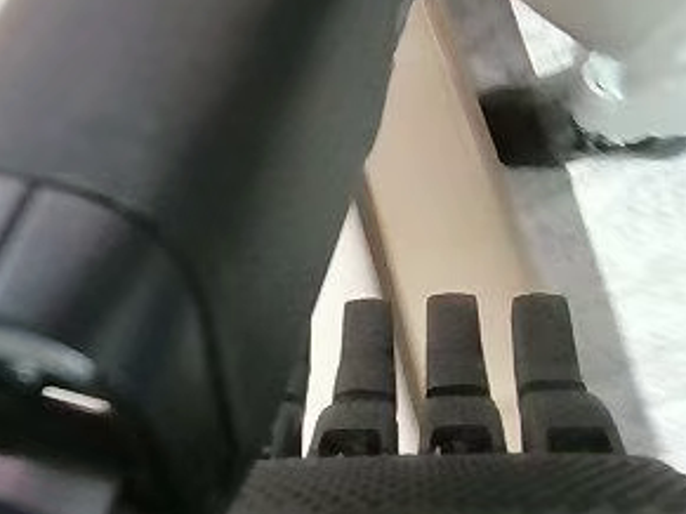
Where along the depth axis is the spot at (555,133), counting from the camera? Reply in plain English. The spot at (555,133) sits 0.621 m from the camera.
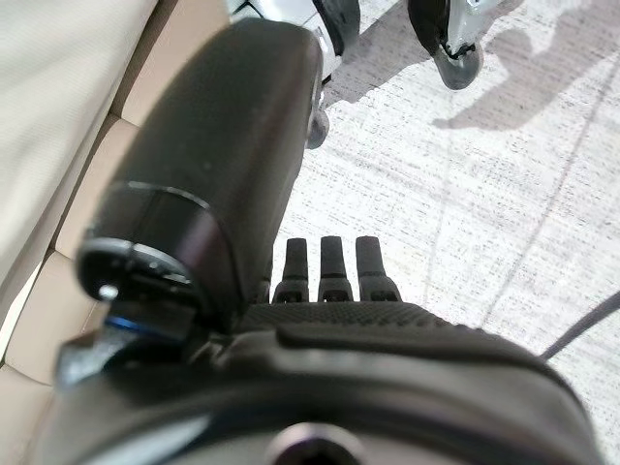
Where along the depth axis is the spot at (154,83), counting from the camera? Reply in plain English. The spot at (154,83) sits 0.429 m from the camera.
